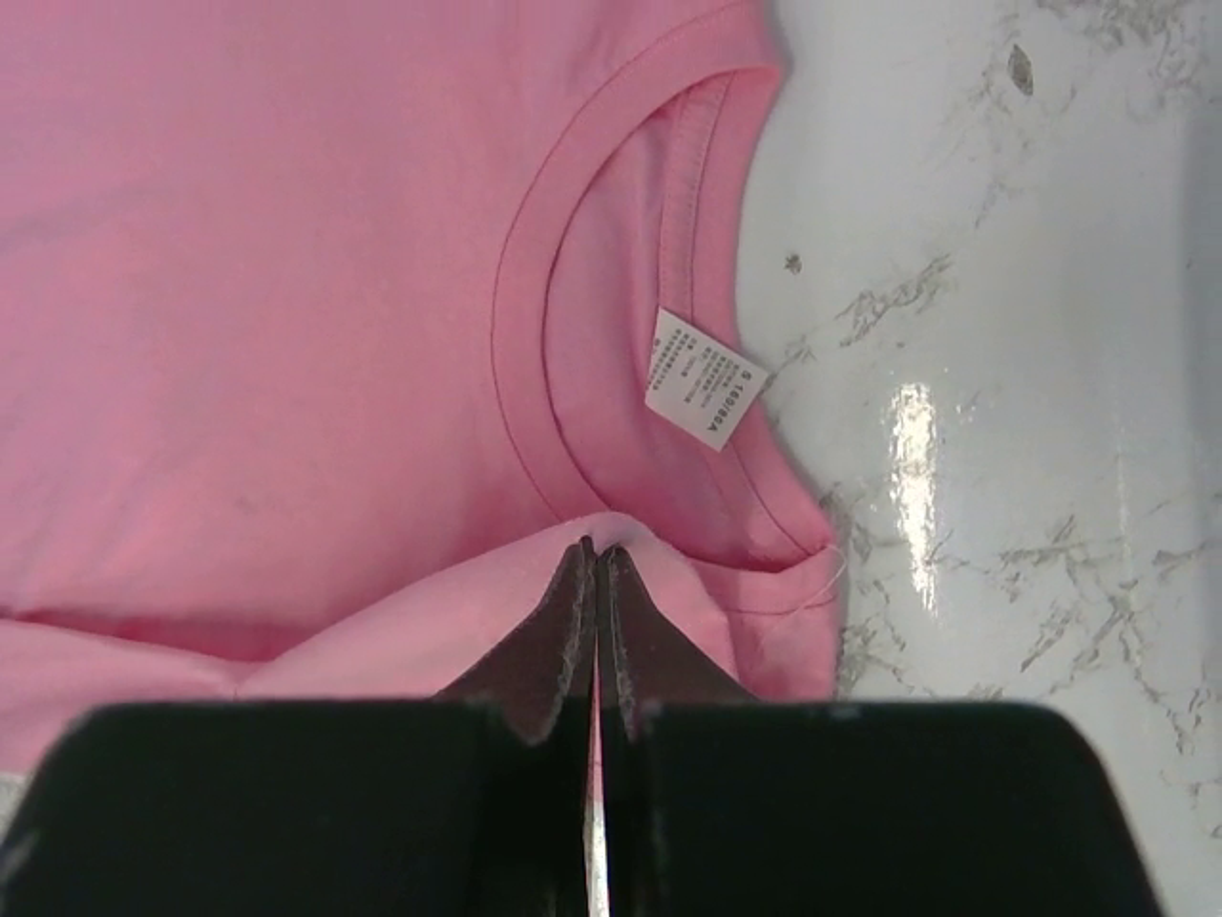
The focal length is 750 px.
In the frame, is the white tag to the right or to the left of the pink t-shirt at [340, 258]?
Right
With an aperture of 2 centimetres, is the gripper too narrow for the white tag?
Yes
